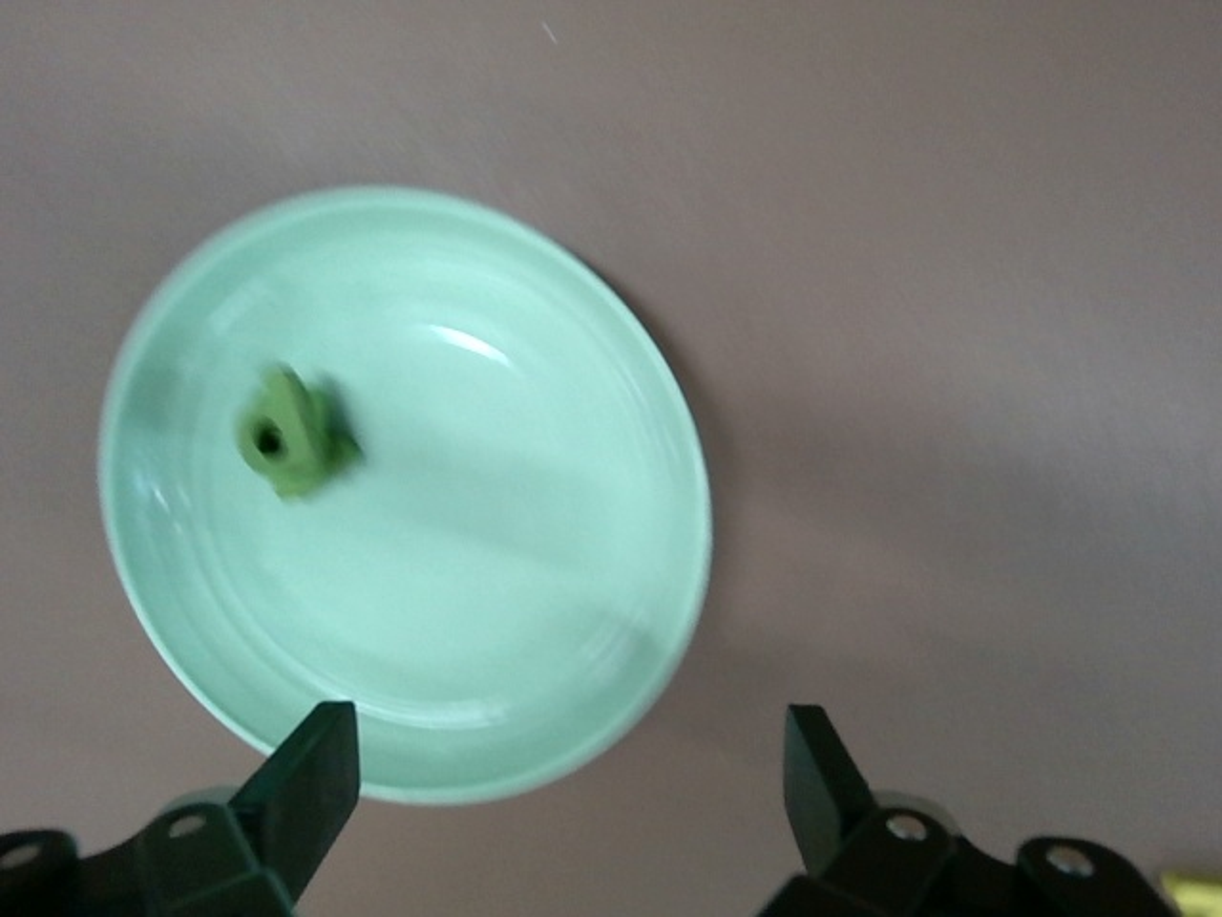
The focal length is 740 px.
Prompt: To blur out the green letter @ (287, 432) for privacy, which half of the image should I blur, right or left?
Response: left

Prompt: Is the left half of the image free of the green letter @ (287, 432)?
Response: no

